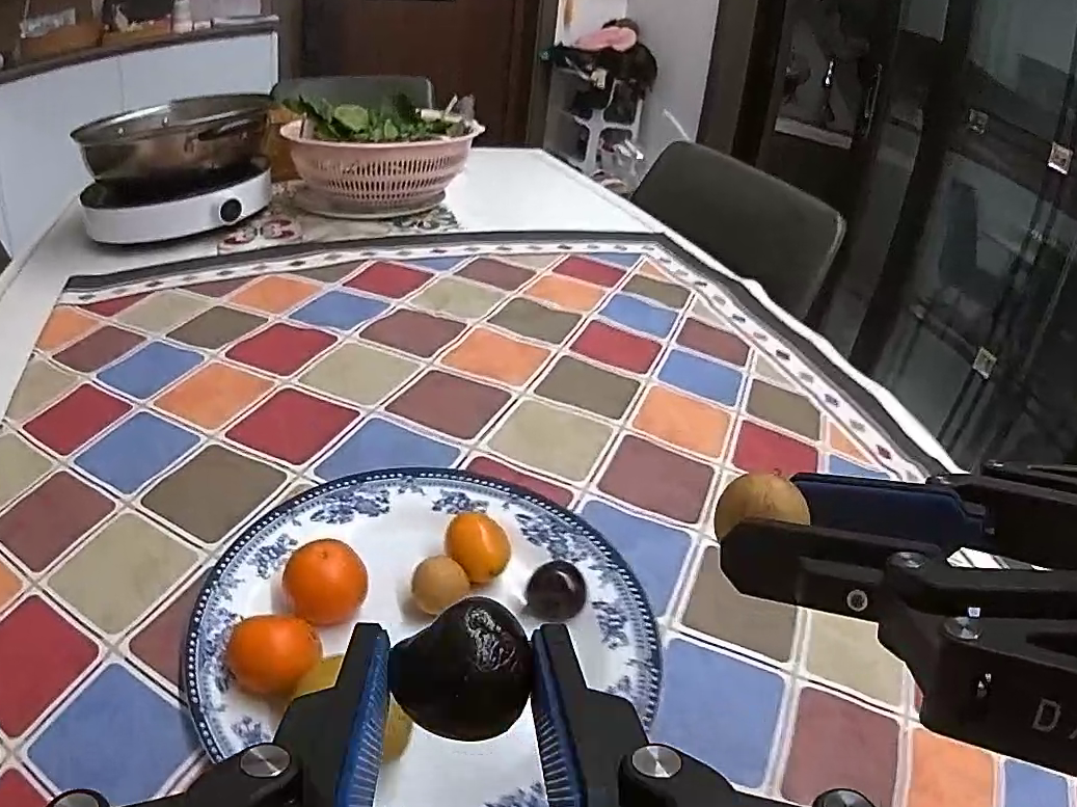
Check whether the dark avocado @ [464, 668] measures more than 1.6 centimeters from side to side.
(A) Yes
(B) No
A
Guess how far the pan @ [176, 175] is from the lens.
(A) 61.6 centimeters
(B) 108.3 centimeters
A
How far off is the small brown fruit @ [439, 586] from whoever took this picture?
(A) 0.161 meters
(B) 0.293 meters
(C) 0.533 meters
B
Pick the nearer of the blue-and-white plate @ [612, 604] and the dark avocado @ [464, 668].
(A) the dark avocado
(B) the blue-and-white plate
A
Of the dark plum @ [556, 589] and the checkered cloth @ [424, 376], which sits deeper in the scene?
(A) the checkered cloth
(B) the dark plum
A
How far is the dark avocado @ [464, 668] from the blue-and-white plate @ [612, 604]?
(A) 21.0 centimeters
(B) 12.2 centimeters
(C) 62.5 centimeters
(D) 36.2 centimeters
A
